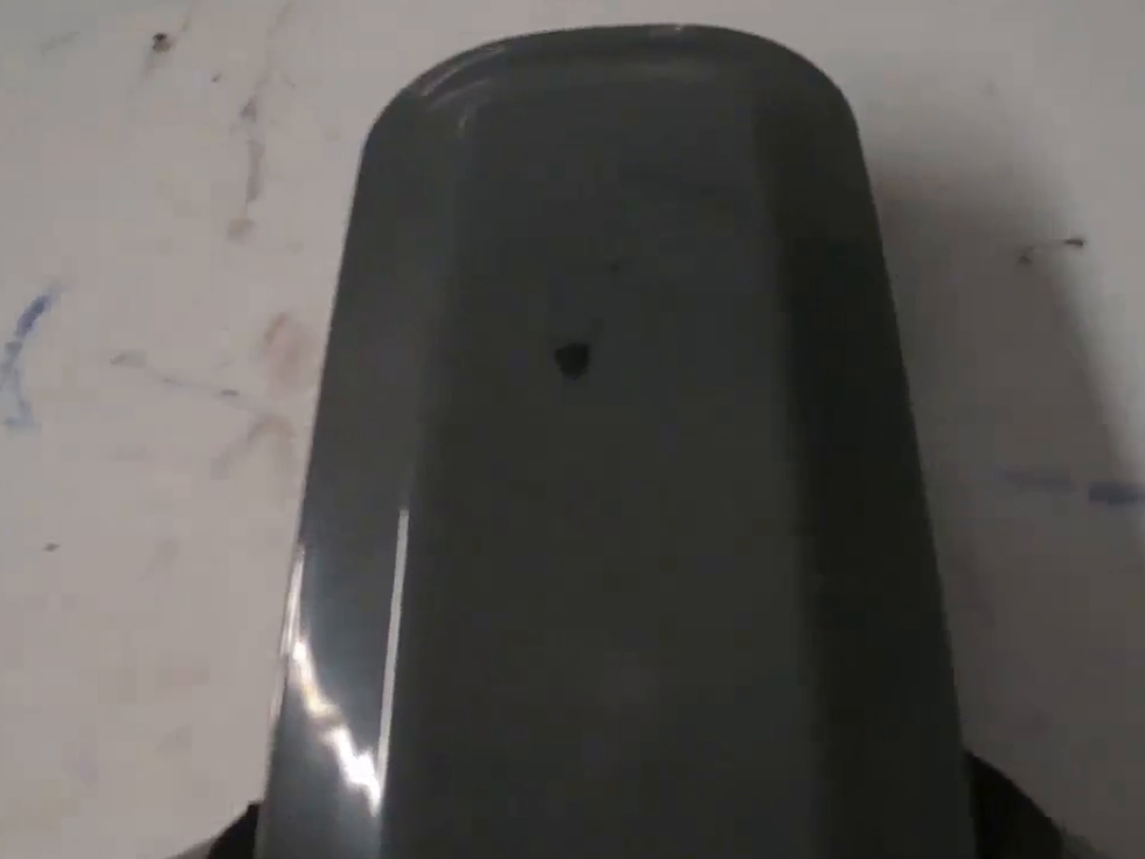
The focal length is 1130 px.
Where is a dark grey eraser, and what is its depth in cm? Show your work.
Pixel: (613, 593)
Opposite edges: (284, 632), (936, 560)
Size in the image = √((936 − 284)² + (632 − 560)²) = 656 px
Actual size ≈ 6.0 cm
Depth = focal length × actual size / size in the image = 1130 × 6.0 / 656 = 10.3 cm
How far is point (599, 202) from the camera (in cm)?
11.7
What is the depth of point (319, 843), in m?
0.088
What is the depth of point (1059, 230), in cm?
14.7
